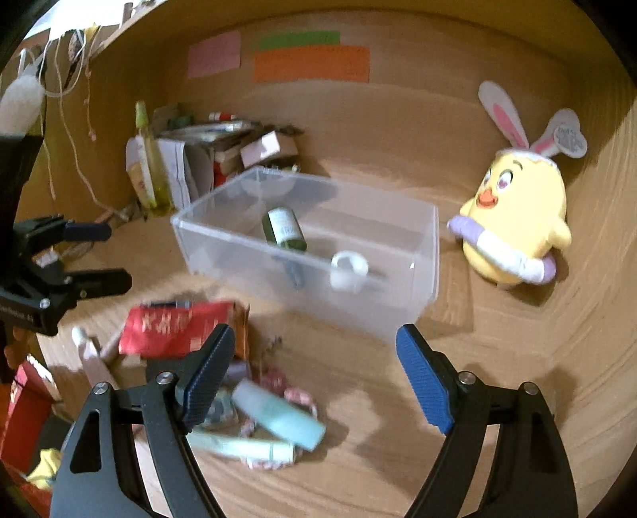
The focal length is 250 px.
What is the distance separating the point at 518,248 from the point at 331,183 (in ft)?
0.78

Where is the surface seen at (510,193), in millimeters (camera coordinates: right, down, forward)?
(215, -78, 198)

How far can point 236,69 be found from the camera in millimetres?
338

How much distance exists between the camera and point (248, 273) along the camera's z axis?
0.23 m

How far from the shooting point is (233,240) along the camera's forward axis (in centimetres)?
20.3

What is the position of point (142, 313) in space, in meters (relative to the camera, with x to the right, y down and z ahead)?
(-0.171, 0.048, 0.198)

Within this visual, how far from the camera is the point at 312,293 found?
20.7cm

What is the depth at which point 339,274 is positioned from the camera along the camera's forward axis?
0.18 m

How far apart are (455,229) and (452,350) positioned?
0.14m

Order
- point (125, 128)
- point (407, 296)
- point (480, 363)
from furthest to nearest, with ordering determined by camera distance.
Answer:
point (125, 128) > point (480, 363) > point (407, 296)

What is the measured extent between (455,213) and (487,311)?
19.2 cm

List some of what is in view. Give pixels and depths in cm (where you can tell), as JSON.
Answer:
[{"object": "dark green bottle", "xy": [285, 231], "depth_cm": 26.0}, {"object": "red packet", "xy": [174, 326], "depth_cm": 19.7}, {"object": "clear plastic box", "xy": [223, 247]}, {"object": "small white cap", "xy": [348, 269]}]

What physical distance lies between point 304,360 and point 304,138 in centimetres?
35.7

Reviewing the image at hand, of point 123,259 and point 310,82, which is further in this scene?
point 310,82

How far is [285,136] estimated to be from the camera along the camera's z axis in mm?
369

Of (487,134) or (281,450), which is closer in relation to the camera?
(281,450)

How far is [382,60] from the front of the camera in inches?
10.23

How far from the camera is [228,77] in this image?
35.3 centimetres
